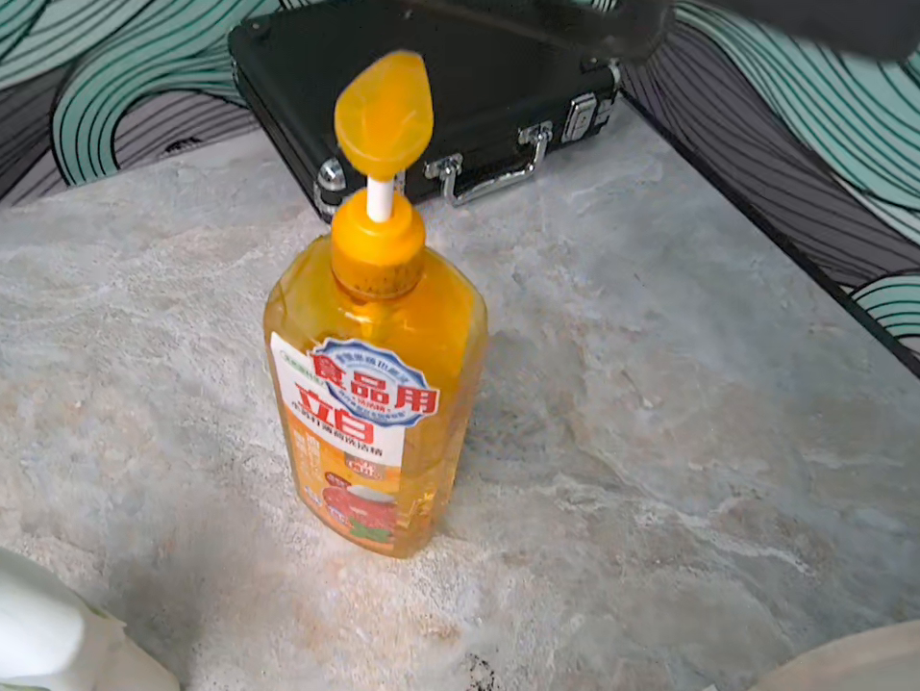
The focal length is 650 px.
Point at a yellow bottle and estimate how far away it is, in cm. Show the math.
Pixel: (373, 326)
Edge pixels: (283, 275), (486, 325)
Apparent size = sqrt((486 - 283)**2 + (325 - 275)**2) = 209 px
Actual size ~ 8.4 cm
Depth = focal length * actual size / apparent size = 650 * 8.4 / 209 = 26.1 cm
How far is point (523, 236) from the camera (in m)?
0.557
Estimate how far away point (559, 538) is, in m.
0.420
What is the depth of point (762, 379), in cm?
50.2
